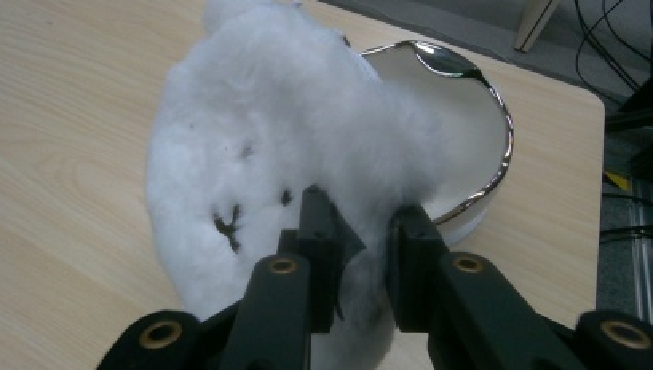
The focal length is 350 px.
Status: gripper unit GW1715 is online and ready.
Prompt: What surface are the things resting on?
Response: A light wood-look tabletop

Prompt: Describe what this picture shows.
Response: Black gripper jaws are at a fluffy white object with a few dark marks, next to a white container with a shiny silver rim.

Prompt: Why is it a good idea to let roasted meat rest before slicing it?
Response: Resting helps the meat hold on to its juices when it is cut.

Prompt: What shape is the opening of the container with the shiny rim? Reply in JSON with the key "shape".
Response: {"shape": "round"}

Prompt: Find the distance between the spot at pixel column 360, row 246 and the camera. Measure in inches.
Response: around 3.4 in

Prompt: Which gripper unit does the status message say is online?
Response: The gripper unit that is online is GW1715.

